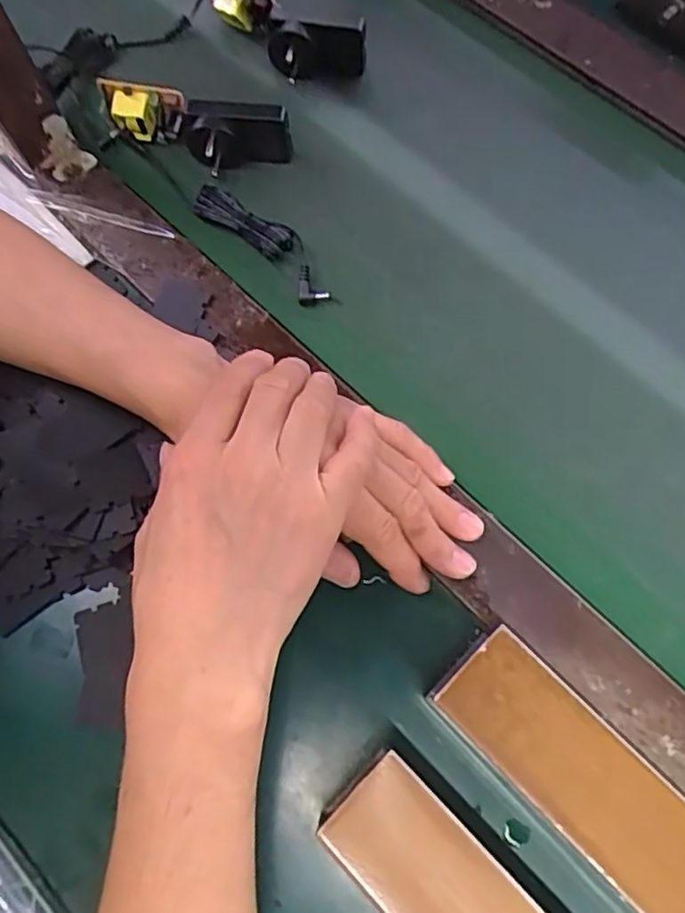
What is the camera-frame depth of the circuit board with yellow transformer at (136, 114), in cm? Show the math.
Edge pixels: (98, 88), (186, 101)
Physical span across the view ≈ 6.4 cm
Apparent span = sqrt((186 - 98)^2 + (101 - 88)^2) = 89 px
Focal length ≈ 660 px
Depth = focal length * physical span / apparent span = 660 * 6.4 / 89 = 47.5 cm
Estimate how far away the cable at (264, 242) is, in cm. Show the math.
Edge pixels: (201, 186), (332, 298)
Physical span across the view ≈ 11.6 cm
Apparent span = sqrt((332 - 201)^2 + (298 - 186)^2) = 172 px
Depth = focal length * physical span / apparent span = 660 * 11.6 / 172 = 44.5 cm
